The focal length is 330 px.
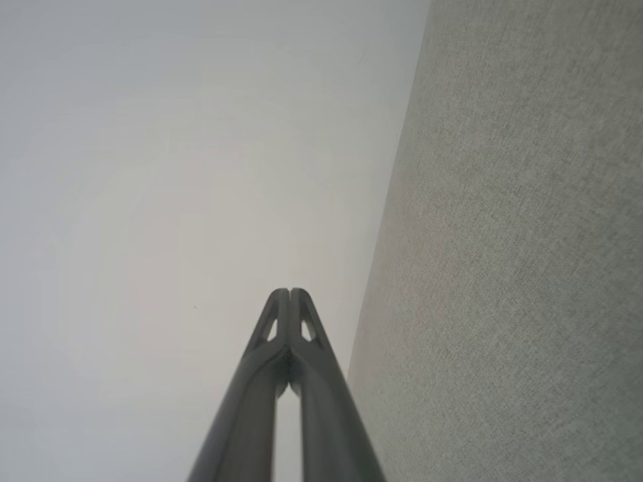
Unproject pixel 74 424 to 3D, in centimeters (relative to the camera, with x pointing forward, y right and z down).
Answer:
(74.2, -61.4, 45.9)

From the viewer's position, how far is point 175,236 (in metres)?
0.566

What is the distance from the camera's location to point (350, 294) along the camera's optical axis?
0.654 meters

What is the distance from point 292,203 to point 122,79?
318mm

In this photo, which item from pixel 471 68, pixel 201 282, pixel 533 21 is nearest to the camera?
pixel 533 21

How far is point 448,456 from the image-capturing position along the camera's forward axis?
0.246 meters

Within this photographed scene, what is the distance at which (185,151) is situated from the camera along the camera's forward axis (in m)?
0.503

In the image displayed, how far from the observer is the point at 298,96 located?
19.69 inches

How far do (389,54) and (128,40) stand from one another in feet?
1.207

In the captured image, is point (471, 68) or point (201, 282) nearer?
point (471, 68)

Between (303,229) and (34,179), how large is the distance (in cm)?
44.8

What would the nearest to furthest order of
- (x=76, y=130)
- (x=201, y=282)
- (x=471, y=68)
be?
(x=471, y=68) → (x=76, y=130) → (x=201, y=282)

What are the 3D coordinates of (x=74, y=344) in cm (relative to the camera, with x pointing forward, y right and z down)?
(63.5, -52.1, 22.0)

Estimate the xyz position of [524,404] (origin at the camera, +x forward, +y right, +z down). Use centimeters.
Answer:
(17.6, 10.3, 8.4)

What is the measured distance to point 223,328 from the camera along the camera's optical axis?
0.684 m

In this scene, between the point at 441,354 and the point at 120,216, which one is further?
the point at 120,216

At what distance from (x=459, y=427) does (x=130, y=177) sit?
53.5 cm

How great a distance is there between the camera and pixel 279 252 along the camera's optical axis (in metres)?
0.609

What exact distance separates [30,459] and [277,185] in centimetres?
96.5

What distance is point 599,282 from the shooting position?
5.40 inches

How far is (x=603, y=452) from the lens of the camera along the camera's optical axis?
0.136m

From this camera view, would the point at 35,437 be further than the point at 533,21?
Yes

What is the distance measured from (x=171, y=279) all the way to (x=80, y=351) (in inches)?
11.16
